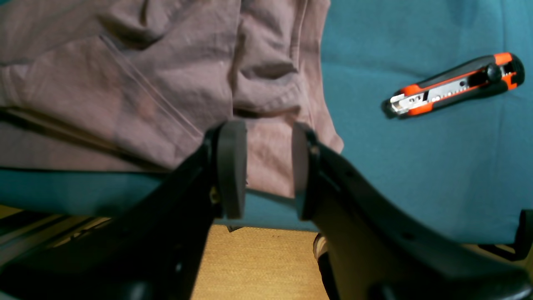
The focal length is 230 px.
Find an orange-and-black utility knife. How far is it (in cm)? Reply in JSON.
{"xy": [491, 74], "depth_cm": 22.8}
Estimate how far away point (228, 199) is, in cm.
9.1
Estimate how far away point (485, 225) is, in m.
0.26
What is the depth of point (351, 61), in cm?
22.7
